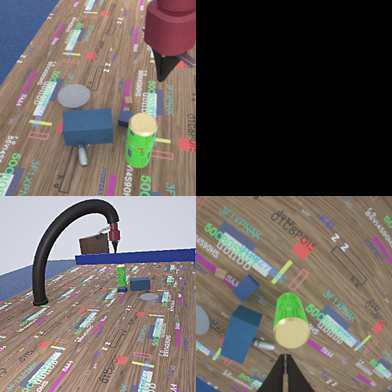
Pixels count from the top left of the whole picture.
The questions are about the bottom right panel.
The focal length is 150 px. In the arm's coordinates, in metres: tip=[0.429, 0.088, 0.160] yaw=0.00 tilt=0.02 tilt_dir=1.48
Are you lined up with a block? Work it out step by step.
Block: pixel (246, 288)
Going straight down, the gripper lands at: (284, 289)
Error right in the image ≈ -0.080 m
Error up in the image ≈ 0.011 m
Image right, in the arm's axes = (cos(yaw), sin(yaw)) = (cos(0.00), sin(0.00)) = (1.000, 0.000)
Image up, in the arm's axes = (-sin(yaw), cos(yaw)) = (0.000, 1.000)
Move = error right × image right + error up × image up = -0.080 × (1.000, 0.000) + 0.011 × (0.000, 1.000) = (-0.080, 0.011) m
Goal = tip + move = (0.429, 0.088) + (-0.080, 0.011) = (0.349, 0.099) m
Length of the move = √((-0.080)² + 0.011²) = 0.081 m
Lined up (within 0.02 m)? 0.081 ≥ 0.02, so no
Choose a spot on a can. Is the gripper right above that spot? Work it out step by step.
Can: pixel (290, 322)
Going straight down, the gripper lands at: (284, 289)
Error right in the image ≈ 0.007 m
Error up in the image ≈ -0.010 m
Image right, in the arm's axes = (cos(yaw), sin(yaw)) = (cos(0.00), sin(0.00)) = (1.000, 0.000)
Image up, in the arm's axes = (-sin(yaw), cos(yaw)) = (0.000, 1.000)
Move = error right × image right + error up × image up = 0.007 × (1.000, 0.000) + (-0.010) × (0.000, 1.000) = (0.007, -0.010) m
Goal = tip + move = (0.429, 0.088) + (0.007, -0.010) = (0.436, 0.078) m
Length of the move = √(0.007² + (-0.010)²) = 0.012 m
Lined up (within 0.02 m)? 0.012 < 0.02, so yes
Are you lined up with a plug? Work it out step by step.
Plug: pixel (264, 344)
Going straight down, the gripper lands at: (284, 289)
Error right in the image ≈ -0.052 m
Error up in the image ≈ -0.129 m
Image right, in the arm's axes = (cos(yaw), sin(yaw)) = (cos(0.00), sin(0.00)) = (1.000, 0.000)
Image up, in the arm's axes = (-sin(yaw), cos(yaw)) = (0.000, 1.000)
Move = error right × image right + error up × image up = -0.052 × (1.000, 0.000) + (-0.129) × (0.000, 1.000) = (-0.052, -0.129) m
Goal = tip + move = (0.429, 0.088) + (-0.052, -0.129) = (0.377, -0.041) m
Length of the move = √((-0.052)² + (-0.129)²) = 0.139 m
Lined up (within 0.02 m)? 0.139 ≥ 0.02, so no
